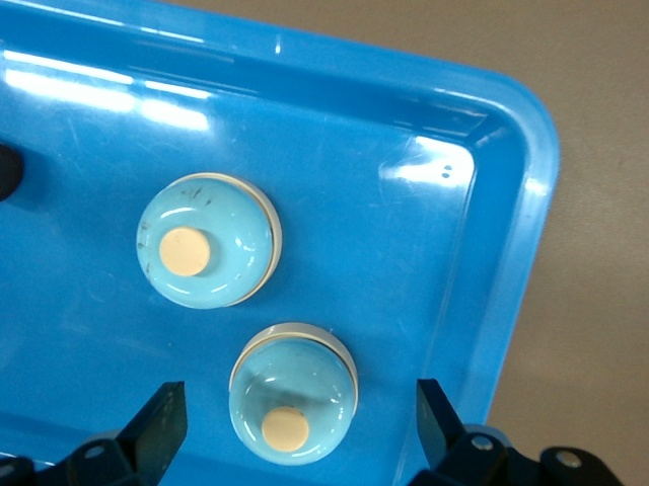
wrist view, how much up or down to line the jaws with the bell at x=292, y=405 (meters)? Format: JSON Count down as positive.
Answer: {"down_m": 0.008}
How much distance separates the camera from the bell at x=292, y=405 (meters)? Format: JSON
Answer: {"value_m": 0.164}
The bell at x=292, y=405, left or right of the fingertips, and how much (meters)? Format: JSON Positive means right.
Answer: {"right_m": -0.004}
